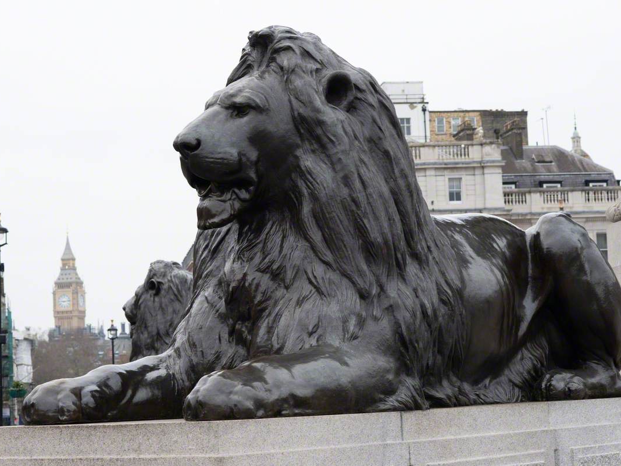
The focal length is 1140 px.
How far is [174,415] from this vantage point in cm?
527

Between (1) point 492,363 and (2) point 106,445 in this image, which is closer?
(2) point 106,445

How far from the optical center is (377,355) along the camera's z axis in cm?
486

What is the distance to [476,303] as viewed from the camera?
5.66 meters

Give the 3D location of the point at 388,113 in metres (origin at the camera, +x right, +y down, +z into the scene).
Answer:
(0.37, -0.56, 5.37)

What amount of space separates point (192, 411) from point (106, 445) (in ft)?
1.13

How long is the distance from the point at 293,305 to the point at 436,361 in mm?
864

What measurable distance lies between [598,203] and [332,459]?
51450mm

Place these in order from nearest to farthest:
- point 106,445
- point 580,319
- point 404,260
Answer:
point 106,445
point 404,260
point 580,319

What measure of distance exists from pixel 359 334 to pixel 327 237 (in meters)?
0.44

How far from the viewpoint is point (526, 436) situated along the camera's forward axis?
5.23 m

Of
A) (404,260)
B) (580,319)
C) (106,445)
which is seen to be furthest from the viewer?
(580,319)

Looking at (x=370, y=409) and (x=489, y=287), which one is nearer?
(x=370, y=409)

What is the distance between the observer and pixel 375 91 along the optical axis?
5.33 metres

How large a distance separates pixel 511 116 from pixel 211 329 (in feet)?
225

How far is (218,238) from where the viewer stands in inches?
215

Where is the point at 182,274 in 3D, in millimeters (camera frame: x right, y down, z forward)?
(-1001, 328, 8939)

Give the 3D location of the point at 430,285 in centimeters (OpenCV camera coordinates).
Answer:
(56, 24, 528)

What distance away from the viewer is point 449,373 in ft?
18.0

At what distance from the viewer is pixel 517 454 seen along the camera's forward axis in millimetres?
5127

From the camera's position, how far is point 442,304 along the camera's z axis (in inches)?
211

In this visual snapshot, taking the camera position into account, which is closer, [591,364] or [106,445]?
[106,445]

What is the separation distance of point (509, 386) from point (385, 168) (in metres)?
1.46
